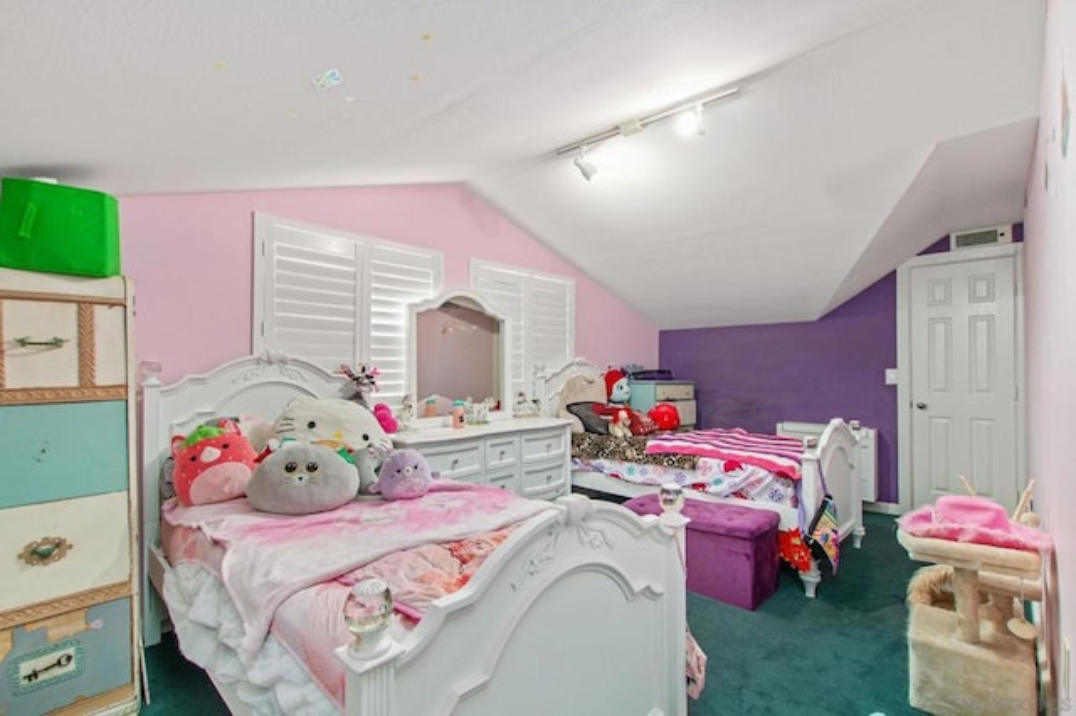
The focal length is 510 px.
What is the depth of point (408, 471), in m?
2.01
